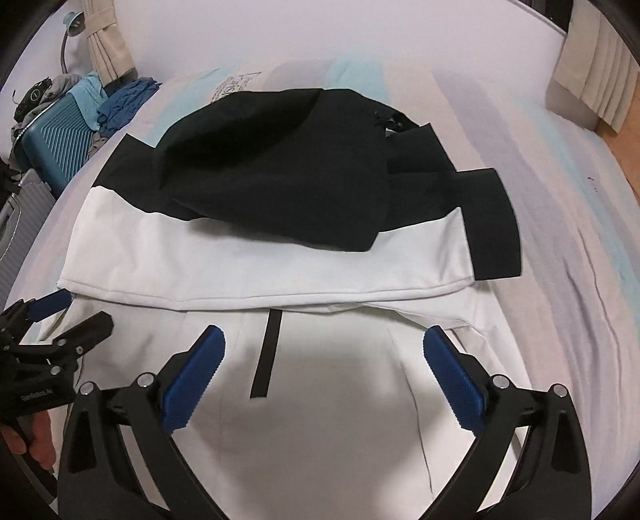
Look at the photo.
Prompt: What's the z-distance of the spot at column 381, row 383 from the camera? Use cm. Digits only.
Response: 16.4

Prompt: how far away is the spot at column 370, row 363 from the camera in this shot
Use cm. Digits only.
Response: 17.4

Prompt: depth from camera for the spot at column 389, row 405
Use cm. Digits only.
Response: 15.4

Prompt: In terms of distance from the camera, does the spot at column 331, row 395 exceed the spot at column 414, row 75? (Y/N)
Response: N

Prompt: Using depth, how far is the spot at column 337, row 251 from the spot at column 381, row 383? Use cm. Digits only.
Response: 11.6

